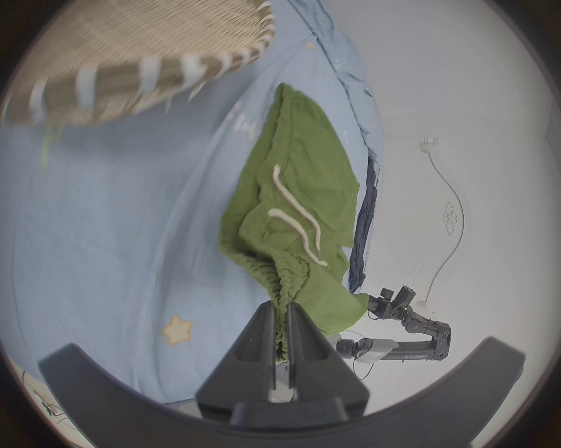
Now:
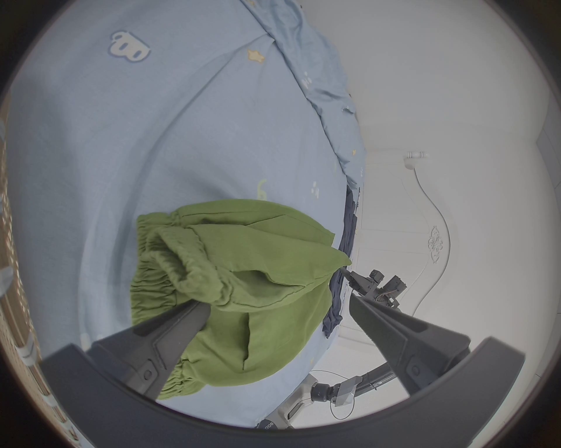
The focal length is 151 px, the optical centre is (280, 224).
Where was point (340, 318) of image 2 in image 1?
[363, 275]
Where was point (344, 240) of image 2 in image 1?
[367, 202]
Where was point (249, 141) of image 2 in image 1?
[312, 86]
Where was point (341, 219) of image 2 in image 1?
[364, 179]
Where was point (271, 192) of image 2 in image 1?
hidden
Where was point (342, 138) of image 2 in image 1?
[363, 111]
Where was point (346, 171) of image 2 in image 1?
[367, 142]
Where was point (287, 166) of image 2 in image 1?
[329, 109]
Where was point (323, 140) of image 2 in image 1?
[349, 109]
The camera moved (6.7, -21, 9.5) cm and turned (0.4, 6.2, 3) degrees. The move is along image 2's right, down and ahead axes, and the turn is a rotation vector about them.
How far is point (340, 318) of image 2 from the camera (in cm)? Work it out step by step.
Same point in image 1: (363, 275)
Lens distortion: too large to triangulate
Depth: about 63.9 cm
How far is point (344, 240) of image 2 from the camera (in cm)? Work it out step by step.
Same point in image 1: (367, 202)
Lens distortion: too large to triangulate
Depth: about 64.0 cm
